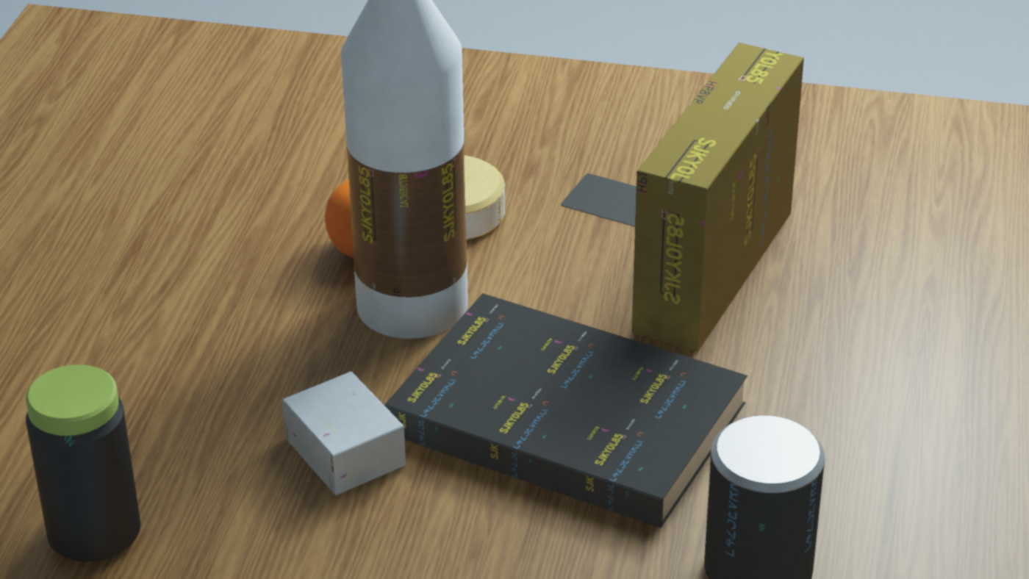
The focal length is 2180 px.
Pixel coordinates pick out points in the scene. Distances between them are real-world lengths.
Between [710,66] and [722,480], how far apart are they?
84.01 inches

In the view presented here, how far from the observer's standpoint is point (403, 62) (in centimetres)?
155.4

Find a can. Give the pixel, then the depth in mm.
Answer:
(763, 500), 1400 mm

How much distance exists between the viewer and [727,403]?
1.588 metres

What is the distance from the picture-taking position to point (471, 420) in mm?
1575

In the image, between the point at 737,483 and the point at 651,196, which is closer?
the point at 737,483

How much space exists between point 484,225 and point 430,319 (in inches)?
5.36

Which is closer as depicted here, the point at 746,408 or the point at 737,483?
the point at 737,483

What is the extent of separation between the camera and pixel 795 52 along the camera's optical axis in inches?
138.44

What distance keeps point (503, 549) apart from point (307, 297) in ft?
1.081

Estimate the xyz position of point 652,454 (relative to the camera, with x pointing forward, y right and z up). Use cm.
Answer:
(154.4, 9.7, -11.7)

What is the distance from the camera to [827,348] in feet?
5.518

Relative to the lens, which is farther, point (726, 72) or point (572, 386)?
point (726, 72)

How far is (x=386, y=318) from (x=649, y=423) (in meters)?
0.240

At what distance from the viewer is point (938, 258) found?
177.5 centimetres

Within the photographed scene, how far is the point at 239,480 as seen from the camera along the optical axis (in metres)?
1.566

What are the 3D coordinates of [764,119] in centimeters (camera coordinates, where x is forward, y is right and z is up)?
(167.6, 19.1, 13.1)

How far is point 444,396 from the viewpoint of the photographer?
1597 mm
